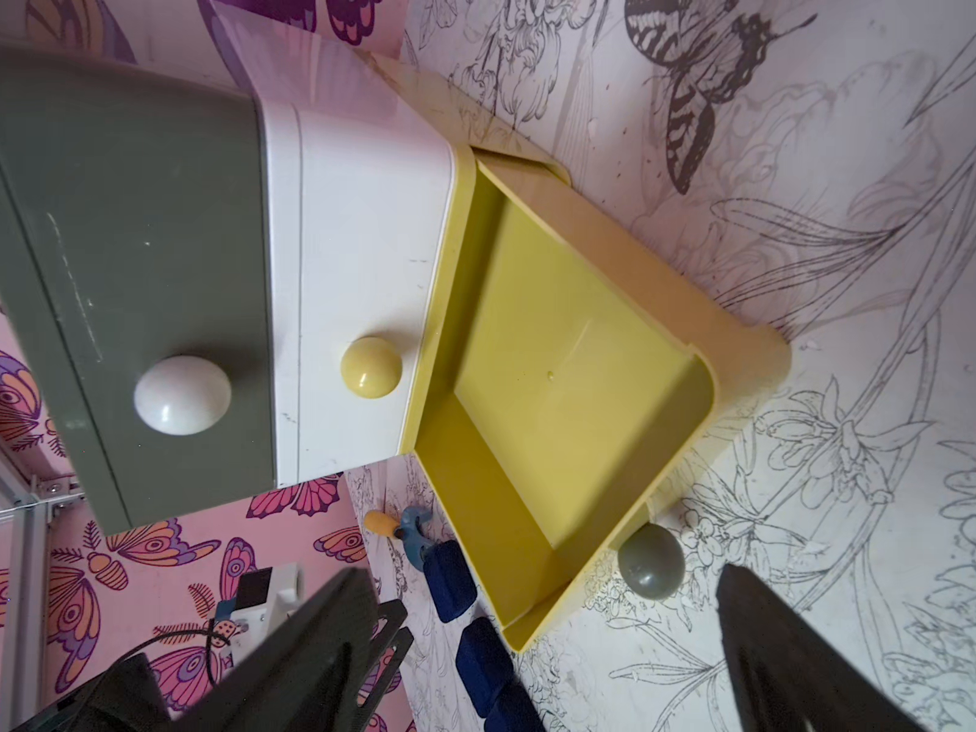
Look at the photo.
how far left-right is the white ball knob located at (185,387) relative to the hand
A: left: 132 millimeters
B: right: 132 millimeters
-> A: left: 132 millimeters
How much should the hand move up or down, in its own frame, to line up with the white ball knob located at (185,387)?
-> Up: 12 millimeters.
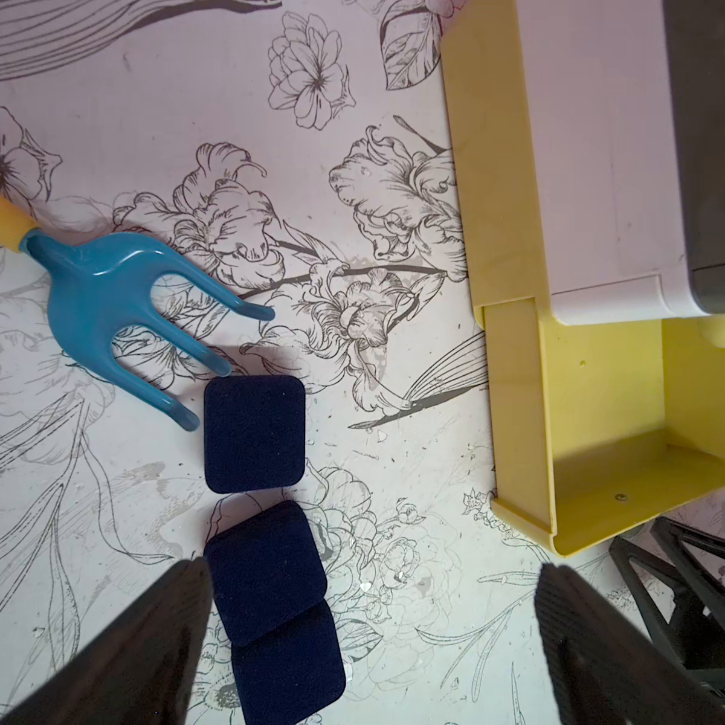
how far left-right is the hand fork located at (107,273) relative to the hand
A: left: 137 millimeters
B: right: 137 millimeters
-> A: left: 137 millimeters
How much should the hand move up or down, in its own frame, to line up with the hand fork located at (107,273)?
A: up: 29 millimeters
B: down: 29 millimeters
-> A: up: 29 millimeters
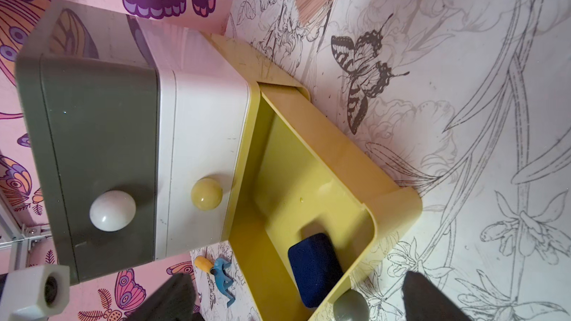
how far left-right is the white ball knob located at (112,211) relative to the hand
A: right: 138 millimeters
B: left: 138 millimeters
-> B: left: 138 millimeters
